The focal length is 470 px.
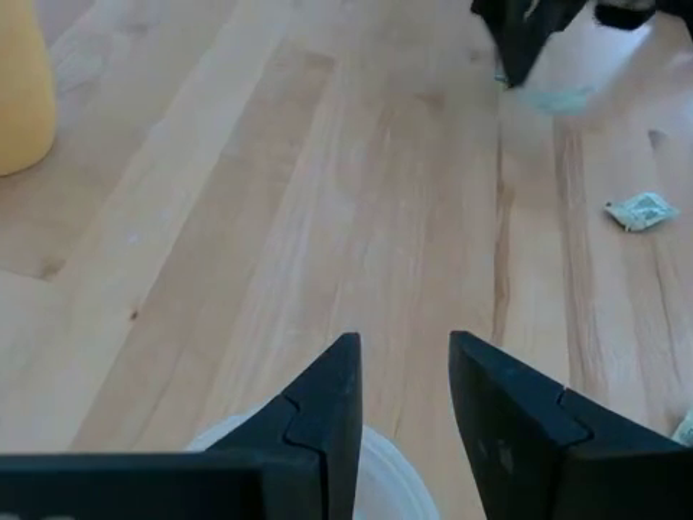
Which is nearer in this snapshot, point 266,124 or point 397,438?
point 397,438

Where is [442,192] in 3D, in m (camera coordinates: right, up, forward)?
(0.066, 0.046, 0.318)

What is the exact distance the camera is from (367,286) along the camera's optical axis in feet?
0.877

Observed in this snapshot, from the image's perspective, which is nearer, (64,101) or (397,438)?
(397,438)

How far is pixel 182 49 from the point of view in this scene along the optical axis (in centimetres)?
35.1

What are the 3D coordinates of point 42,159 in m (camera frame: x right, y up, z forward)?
(-0.177, 0.059, 0.276)

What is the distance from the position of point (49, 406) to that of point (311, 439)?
0.197m

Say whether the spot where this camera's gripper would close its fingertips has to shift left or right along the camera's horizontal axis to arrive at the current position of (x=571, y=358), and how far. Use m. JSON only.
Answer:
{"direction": "right", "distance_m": 0.117}

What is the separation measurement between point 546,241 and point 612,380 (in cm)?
9.7

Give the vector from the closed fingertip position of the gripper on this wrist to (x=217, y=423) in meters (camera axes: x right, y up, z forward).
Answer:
(-0.071, -0.053, 0.102)

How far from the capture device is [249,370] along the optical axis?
230mm

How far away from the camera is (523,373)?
0.080 m

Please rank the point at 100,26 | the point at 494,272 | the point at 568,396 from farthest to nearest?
the point at 100,26, the point at 494,272, the point at 568,396

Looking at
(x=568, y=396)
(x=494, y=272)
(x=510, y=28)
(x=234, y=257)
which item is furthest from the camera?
(x=510, y=28)

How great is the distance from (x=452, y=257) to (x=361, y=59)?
0.642 ft

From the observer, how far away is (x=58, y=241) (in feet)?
0.819

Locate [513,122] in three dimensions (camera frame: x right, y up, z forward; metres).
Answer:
(0.135, 0.112, 0.375)

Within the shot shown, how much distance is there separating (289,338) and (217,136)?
0.150m

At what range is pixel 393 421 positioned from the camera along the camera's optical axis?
0.749ft

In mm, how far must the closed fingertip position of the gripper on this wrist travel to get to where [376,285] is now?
160

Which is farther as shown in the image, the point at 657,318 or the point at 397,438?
the point at 657,318

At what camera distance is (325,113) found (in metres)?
0.340

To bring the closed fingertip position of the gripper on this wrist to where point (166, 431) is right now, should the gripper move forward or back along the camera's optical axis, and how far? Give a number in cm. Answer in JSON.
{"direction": "forward", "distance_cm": 9.9}

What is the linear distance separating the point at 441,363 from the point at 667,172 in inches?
11.10

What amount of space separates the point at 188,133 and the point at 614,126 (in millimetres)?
350

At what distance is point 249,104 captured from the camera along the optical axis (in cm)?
33.2

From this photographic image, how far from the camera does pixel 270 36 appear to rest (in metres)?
0.379
